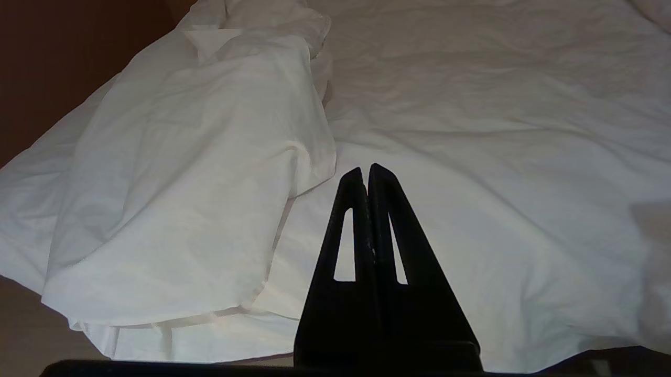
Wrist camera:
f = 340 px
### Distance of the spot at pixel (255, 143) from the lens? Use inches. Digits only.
13.2

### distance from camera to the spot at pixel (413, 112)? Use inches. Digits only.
18.7

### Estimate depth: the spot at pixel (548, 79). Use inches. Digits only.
20.0

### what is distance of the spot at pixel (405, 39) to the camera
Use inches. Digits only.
27.2

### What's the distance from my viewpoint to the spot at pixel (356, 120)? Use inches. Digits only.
18.5

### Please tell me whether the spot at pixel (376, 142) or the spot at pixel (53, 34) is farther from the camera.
spot at pixel (53, 34)

